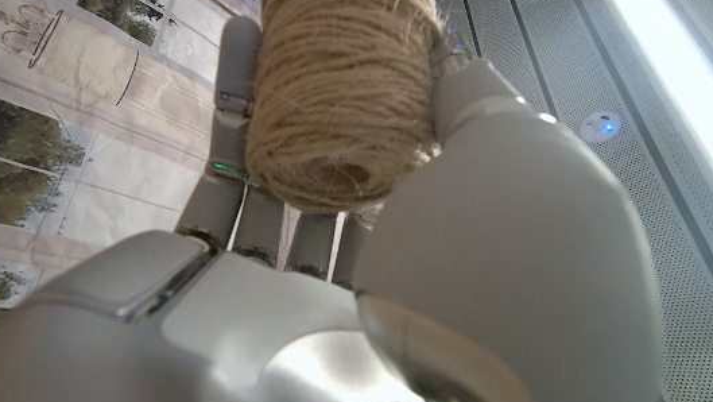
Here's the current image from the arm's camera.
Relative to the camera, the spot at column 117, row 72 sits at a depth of 0.469 m.
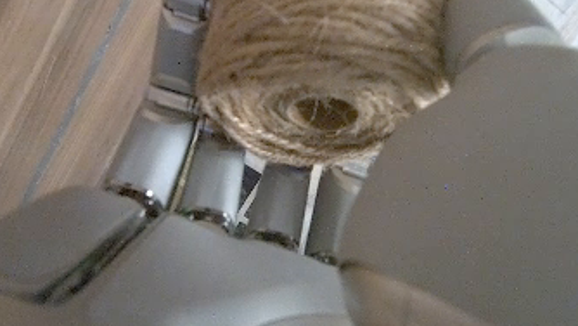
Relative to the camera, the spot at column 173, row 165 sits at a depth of 0.106 m.
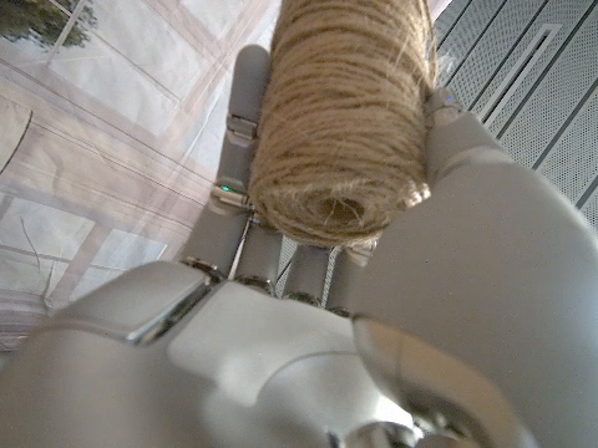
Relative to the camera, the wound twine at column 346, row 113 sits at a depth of 0.084 m.
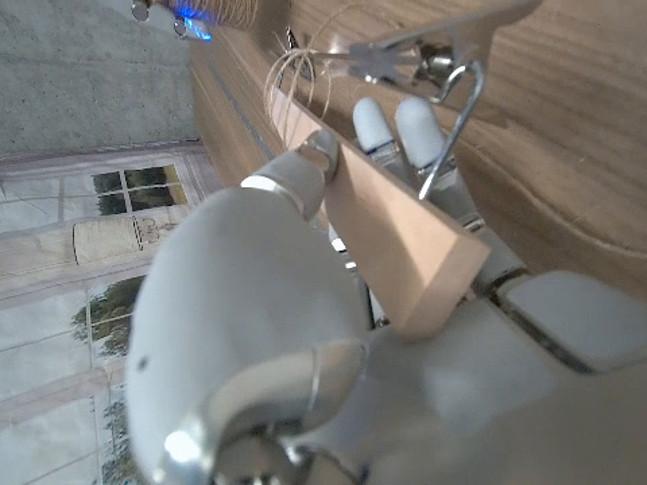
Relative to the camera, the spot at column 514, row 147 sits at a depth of 0.168 m.
